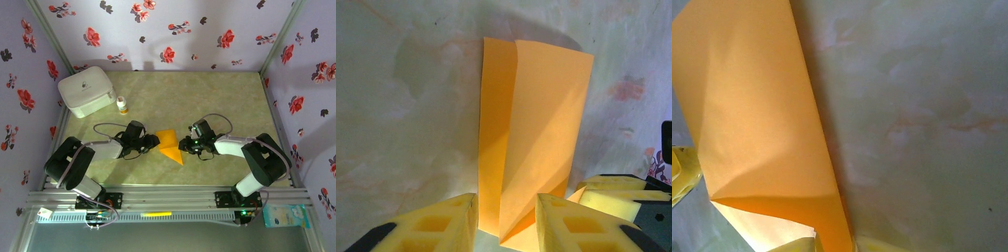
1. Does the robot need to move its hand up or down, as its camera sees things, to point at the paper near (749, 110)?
up
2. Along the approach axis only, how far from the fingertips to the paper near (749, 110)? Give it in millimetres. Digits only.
43
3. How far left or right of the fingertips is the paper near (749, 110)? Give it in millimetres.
left: 38
